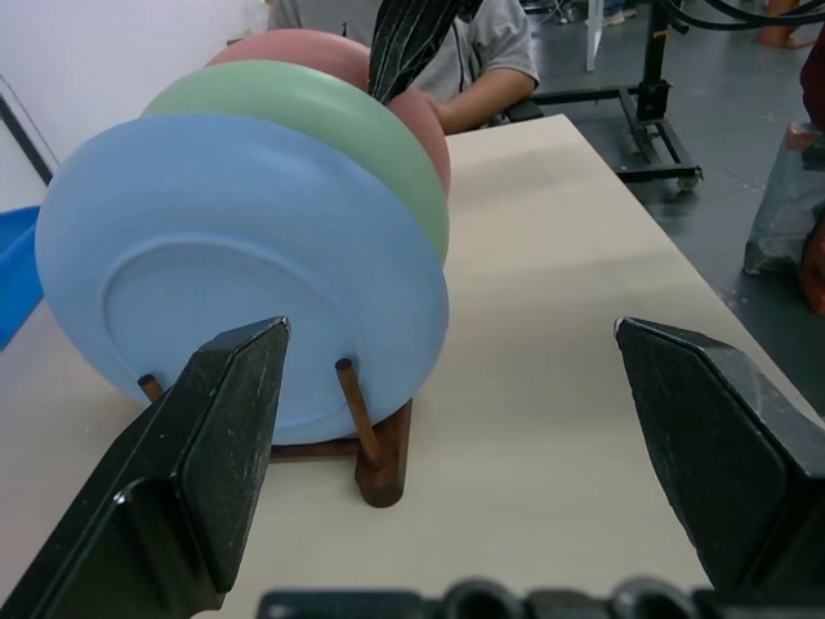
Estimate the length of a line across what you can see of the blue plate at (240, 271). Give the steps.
Actual size ≈ 17.6 cm
Endpoints: (42, 205), (442, 339)
Size in the image = √((442 − 42)² + (339 − 205)²) = 422 px
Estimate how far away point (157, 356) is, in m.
0.237
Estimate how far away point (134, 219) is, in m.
0.190
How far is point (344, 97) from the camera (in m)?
0.229
